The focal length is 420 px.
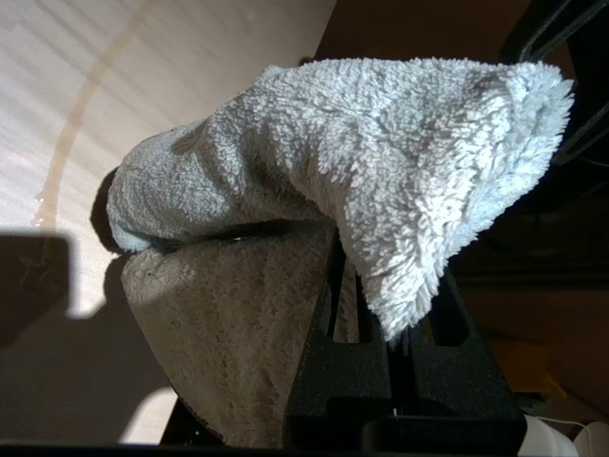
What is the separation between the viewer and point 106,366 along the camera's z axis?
29.8cm

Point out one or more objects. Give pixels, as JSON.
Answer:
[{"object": "cloth", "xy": [341, 156]}]

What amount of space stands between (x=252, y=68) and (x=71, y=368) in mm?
301

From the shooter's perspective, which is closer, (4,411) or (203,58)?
(4,411)

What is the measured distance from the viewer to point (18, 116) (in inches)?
11.41

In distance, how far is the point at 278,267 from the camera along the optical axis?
155mm

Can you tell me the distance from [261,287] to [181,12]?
1.055 ft

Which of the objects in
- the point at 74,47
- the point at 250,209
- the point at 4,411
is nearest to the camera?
the point at 250,209

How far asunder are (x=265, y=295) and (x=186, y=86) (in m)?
0.28

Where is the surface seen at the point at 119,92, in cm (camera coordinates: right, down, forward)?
(-14.0, -10.3, 33.5)

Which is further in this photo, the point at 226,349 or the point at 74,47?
the point at 74,47

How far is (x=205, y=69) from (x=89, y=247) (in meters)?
0.19

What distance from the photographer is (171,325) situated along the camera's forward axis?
0.19 meters

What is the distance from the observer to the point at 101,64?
0.33 metres

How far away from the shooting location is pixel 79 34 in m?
0.32

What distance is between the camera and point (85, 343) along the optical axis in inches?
11.51

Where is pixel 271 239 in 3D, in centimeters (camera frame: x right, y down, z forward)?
(-1.2, 0.4, 16.6)

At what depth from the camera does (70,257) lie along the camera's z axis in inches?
11.63
